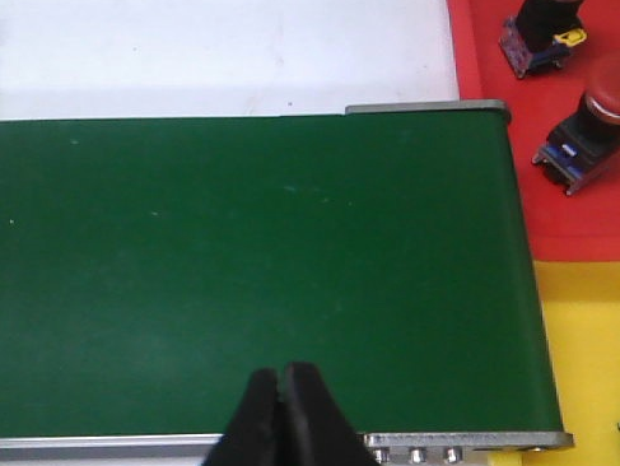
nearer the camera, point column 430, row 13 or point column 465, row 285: Point column 465, row 285
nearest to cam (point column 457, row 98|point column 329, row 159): Point column 329, row 159
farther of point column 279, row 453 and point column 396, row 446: Point column 396, row 446
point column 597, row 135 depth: 33 centimeters
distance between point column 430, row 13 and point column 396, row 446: 30 centimeters
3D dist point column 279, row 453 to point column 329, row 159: 22 centimeters
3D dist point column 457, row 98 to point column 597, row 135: 10 centimeters
